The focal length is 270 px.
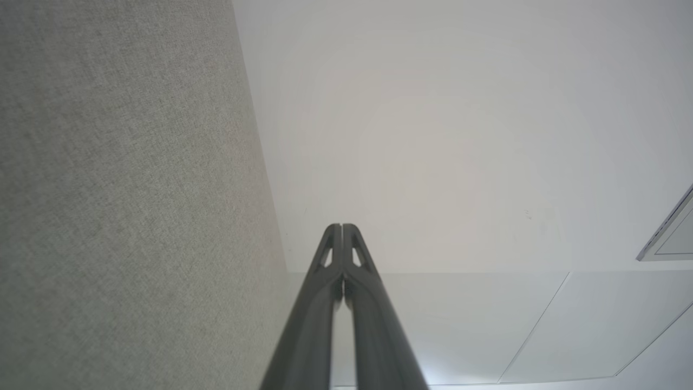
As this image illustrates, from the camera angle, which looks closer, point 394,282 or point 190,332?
point 190,332

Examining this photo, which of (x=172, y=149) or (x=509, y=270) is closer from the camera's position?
(x=172, y=149)

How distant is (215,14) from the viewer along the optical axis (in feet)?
0.867

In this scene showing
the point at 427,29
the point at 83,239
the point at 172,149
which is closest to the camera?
the point at 83,239

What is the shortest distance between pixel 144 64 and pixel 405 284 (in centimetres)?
86.5

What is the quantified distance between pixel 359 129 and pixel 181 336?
0.509 metres

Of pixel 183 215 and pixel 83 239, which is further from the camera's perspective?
pixel 183 215

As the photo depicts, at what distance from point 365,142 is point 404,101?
11.9cm

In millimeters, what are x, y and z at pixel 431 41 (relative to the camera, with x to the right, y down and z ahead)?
(160, -316, 502)

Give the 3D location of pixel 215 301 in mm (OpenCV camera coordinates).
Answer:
(-121, 88, 241)

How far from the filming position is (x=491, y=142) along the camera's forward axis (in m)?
0.603

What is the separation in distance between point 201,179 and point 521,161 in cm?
67.4

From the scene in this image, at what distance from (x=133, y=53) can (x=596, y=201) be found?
93.3 cm

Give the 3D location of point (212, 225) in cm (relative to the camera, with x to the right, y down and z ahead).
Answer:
(-12.3, 1.8, 24.2)

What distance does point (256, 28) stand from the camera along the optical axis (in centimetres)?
49.6

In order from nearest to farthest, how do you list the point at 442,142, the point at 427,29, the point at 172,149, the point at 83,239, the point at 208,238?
the point at 83,239 → the point at 172,149 → the point at 208,238 → the point at 427,29 → the point at 442,142

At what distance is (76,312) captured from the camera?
12.2 centimetres

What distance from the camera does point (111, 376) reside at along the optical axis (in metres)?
0.139

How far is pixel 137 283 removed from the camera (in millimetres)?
157

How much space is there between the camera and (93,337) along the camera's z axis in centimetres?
13.0

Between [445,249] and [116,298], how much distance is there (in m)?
0.774

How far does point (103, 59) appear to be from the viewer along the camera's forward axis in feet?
0.444

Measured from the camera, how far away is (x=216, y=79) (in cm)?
25.6
